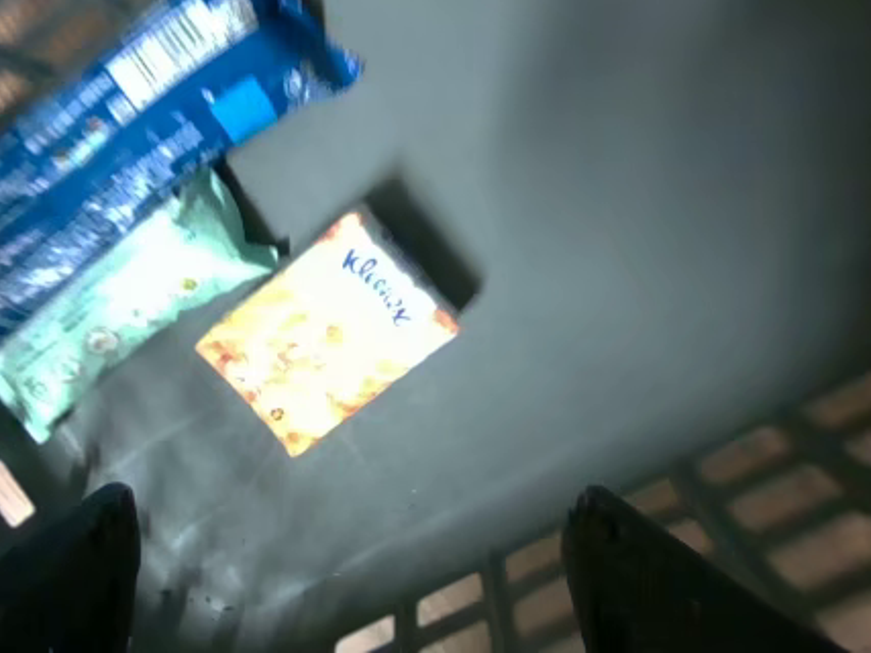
Distance and direction, both horizontal and vertical, from the gripper's aim to the barcode, in mm? Reply in plain English. Answer: Move the gripper 47 mm left and 53 mm up.
Distance and direction, both horizontal and vertical, from the gripper's aim to the blue packet at x=227, y=60, in mm? Reply in plain English. Answer: Move the gripper 37 mm left and 45 mm up.
left/right distance from the fingertips to the teal packet at x=182, y=262
(in mm) Reply in plain English. Answer: About 55 mm left, I think.
